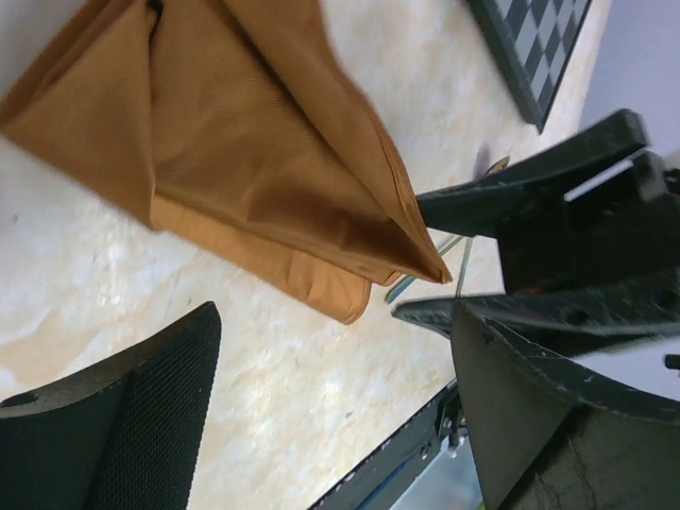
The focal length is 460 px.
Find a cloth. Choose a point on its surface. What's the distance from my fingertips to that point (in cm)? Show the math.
Where the fingertips would meet: at (335, 314), depth ~ 14.9 cm
Cloth: at (186, 100), depth ~ 19.4 cm
Forward = object depth - fingertip depth = 19.4 - 14.9 = 4.5 cm
Right of the fingertips ~ -6.3 cm
Down from the fingertips ~ -8.5 cm
Distance = sqrt(forward**2 + right**2 + down**2) = sqrt(4.5**2 + (-6.3)**2 + (-8.5)**2) = 11.5 cm
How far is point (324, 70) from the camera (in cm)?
21.1
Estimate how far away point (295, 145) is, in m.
0.231
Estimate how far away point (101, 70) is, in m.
0.160
